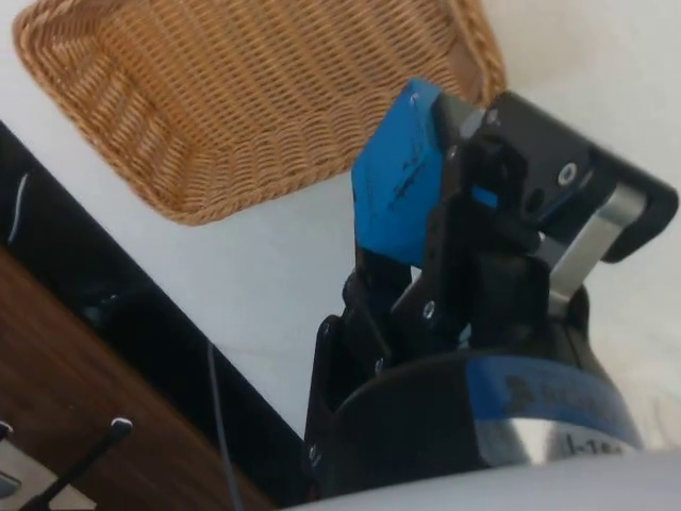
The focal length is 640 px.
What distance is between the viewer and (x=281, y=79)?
476 millimetres

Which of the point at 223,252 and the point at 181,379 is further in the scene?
the point at 181,379

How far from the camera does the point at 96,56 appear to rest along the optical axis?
48.4 cm

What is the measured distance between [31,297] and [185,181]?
0.402 meters

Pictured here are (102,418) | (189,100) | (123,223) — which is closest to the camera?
(189,100)

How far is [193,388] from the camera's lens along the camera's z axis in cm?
94.0

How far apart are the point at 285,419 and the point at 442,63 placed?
0.551m

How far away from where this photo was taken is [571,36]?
43.1 centimetres

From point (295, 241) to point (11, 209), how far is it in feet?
1.225

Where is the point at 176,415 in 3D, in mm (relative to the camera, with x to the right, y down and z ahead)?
(-248, 221, 968)

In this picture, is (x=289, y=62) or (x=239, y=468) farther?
(x=239, y=468)

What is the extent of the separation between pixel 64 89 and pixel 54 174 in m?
0.162

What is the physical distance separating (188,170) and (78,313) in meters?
0.410

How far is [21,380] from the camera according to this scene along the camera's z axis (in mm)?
964

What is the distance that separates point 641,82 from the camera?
1.455 ft

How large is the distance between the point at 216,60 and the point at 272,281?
249mm

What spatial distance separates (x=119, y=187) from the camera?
605 millimetres

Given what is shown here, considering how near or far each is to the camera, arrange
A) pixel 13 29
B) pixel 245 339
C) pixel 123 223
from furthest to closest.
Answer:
pixel 245 339 > pixel 123 223 > pixel 13 29

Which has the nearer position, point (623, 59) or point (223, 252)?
point (623, 59)

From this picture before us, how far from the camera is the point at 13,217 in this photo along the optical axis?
766 mm

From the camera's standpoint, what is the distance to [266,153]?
19.83 inches

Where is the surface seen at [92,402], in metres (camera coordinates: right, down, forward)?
(-0.375, 0.203, 0.976)

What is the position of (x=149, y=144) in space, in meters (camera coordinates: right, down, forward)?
(-0.153, -0.097, 0.515)
